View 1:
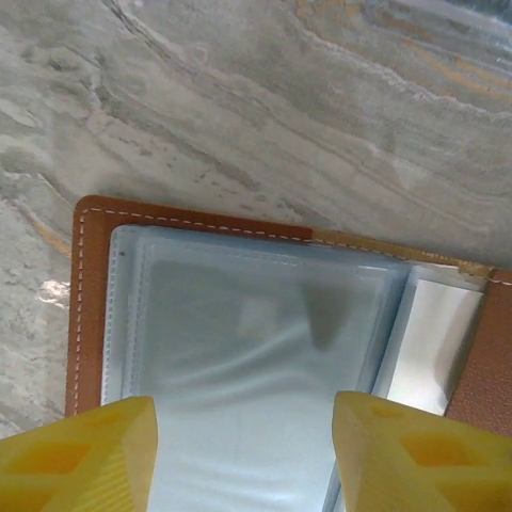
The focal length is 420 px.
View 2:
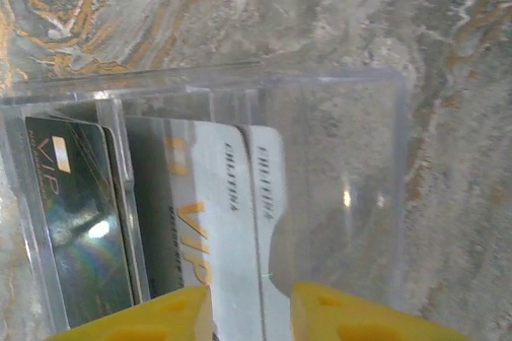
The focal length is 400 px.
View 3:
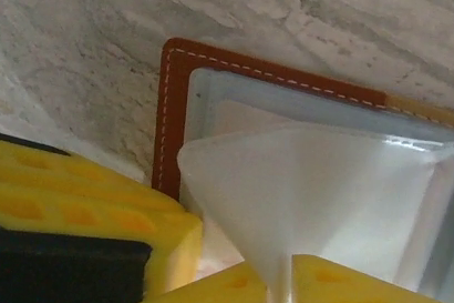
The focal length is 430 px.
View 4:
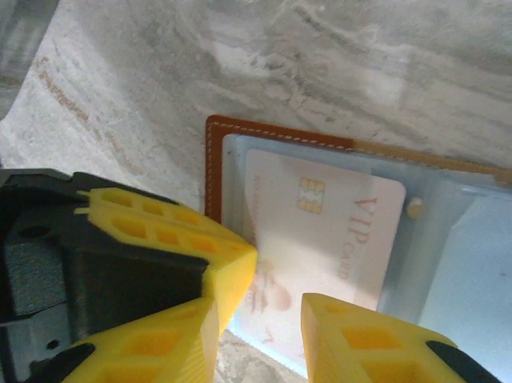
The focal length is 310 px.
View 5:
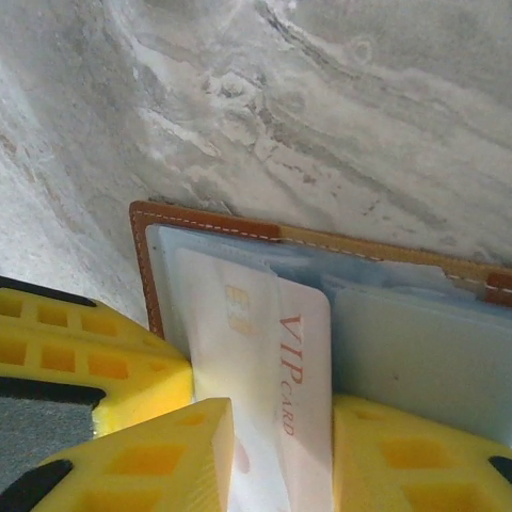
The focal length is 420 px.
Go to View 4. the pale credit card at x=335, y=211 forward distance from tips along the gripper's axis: 2 centimeters
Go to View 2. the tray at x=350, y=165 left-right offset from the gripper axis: 4 centimeters to the right
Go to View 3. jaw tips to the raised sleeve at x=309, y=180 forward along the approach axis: 2 centimeters
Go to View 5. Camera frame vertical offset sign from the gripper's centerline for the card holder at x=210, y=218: up
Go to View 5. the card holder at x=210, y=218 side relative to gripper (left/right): left
